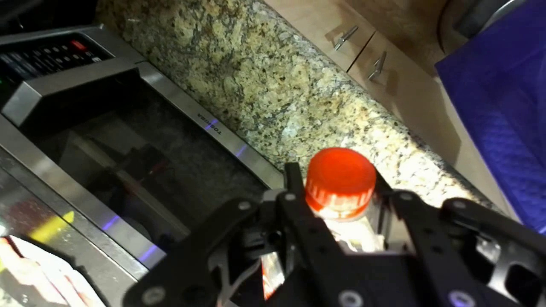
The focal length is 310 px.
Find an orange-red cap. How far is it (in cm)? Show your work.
Pixel: (340, 184)
Endpoints: (307, 179), (374, 188)
Apparent size = sqrt((374 - 307)^2 + (188 - 179)^2) = 68 px
Physical size: about 3.0 cm
Depth = focal length * physical size / apparent size = 310 * 3.0 / 68 = 13.7 cm
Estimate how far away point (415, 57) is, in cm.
116.8
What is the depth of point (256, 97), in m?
0.509
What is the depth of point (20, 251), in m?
0.398
